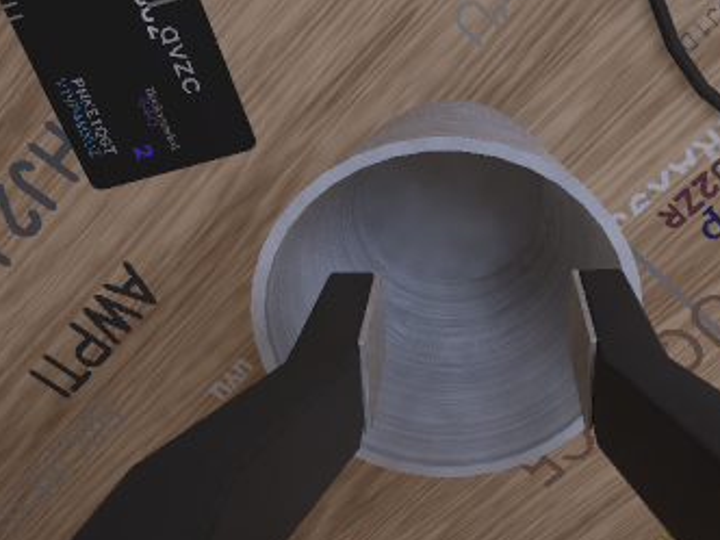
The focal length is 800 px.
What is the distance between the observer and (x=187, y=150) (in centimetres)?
25.1

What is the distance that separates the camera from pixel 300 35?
23.1 centimetres

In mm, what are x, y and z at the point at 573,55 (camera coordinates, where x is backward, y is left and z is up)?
(-223, -62, 62)

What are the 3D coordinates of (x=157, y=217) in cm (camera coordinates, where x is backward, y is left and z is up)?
(-26.3, 6.3, 1.7)

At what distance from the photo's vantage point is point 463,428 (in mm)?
208

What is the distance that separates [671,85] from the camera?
22.3 cm

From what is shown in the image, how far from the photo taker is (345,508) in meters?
0.310

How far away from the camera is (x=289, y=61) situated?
0.235m

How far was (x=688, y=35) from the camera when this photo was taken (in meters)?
0.216

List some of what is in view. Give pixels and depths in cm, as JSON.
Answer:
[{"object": "card", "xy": [109, 20], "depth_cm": 23.5}, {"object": "cup", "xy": [450, 285], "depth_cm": 25.5}]

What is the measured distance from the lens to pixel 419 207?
0.246 m
